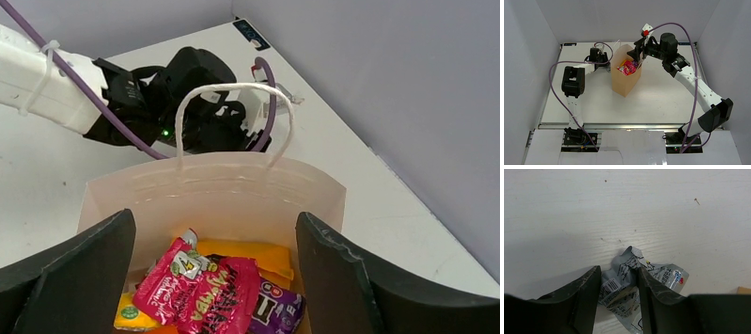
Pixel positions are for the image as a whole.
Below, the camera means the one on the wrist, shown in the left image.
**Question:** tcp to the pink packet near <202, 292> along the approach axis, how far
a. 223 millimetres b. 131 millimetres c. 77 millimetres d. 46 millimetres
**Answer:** d. 46 millimetres

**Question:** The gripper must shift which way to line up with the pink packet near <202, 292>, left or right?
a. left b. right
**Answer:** a. left

